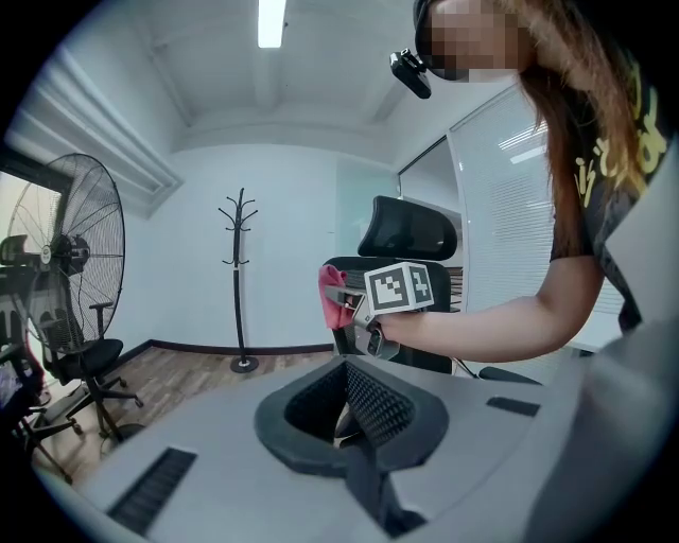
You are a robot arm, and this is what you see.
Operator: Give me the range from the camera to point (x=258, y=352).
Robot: About 1.57 meters.
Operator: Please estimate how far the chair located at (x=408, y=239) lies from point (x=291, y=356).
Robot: Somewhere around 1.74 meters.
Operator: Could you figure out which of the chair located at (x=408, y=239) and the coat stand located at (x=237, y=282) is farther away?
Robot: It's the coat stand.
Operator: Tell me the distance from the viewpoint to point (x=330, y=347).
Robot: 1.77 meters.
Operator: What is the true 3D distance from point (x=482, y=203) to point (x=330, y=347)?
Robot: Around 2.04 meters.
